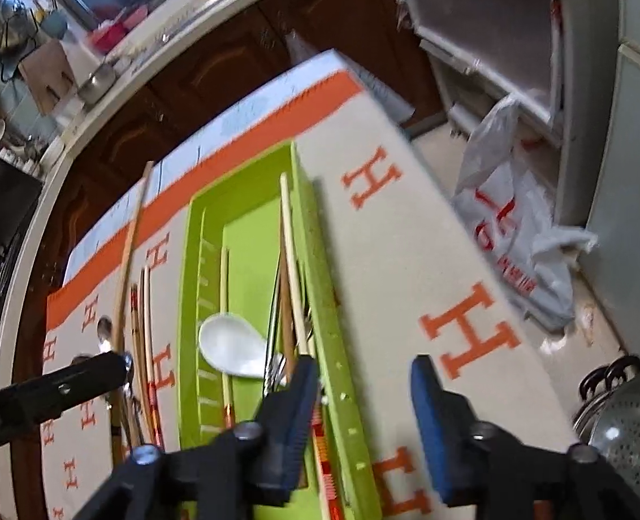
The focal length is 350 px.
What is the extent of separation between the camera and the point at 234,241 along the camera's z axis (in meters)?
0.325

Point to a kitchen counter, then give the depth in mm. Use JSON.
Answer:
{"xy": [152, 39], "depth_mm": 1080}

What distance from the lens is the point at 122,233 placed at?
48.5 cm

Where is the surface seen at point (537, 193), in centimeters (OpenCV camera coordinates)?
(48.4, -15.6, 65.8)

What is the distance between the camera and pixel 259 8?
0.724 m

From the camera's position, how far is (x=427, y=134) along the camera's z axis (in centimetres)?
115.8

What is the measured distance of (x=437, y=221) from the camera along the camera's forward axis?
226 mm

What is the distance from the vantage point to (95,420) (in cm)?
32.6

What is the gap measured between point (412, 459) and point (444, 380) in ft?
0.164

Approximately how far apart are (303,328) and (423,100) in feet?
3.481

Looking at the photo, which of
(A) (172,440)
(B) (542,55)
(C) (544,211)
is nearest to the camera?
(A) (172,440)

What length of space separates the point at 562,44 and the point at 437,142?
0.797m

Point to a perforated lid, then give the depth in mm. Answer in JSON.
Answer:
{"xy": [639, 440], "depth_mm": 295}

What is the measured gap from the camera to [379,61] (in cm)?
91.0

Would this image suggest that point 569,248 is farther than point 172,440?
Yes

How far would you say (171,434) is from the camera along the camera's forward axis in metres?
0.260

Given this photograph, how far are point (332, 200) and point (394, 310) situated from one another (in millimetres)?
116

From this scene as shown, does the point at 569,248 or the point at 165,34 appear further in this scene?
the point at 165,34

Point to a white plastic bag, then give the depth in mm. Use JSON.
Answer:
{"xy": [509, 225], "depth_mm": 702}

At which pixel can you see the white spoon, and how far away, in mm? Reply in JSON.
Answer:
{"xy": [232, 343], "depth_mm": 247}

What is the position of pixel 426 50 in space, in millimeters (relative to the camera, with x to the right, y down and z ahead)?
(283, -603, 824)

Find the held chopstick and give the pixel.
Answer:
[124,269]
